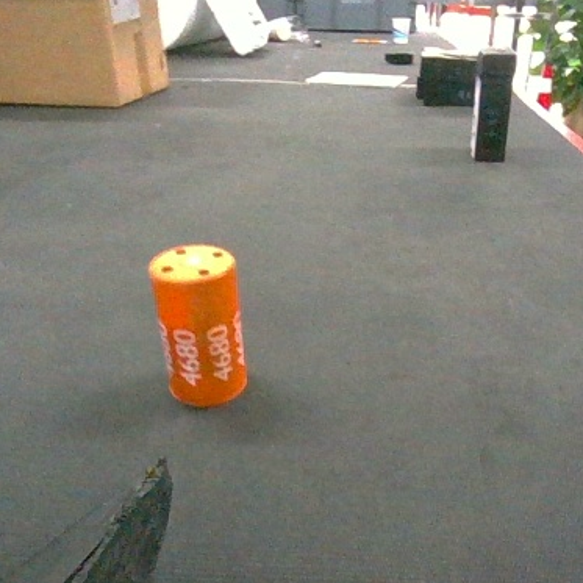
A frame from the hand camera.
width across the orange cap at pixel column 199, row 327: 4.3cm.
